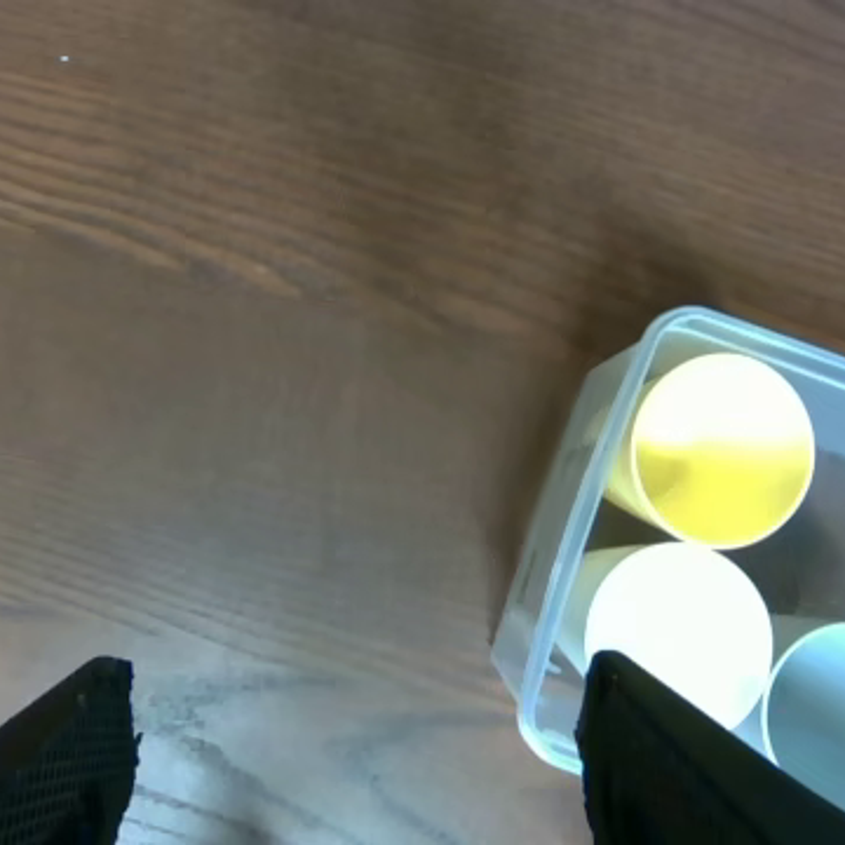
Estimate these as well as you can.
### In this picture, the yellow cup at pixel 714,465 is left of the gripper or right?
right

### How far away is the white cup at pixel 843,724 from the hand's fingertips? (in millimetres)
about 337 mm

### How far in the gripper's pointing direction does the yellow cup at pixel 714,465 lie beyond the fingertips? (in millimetres)
about 215 mm

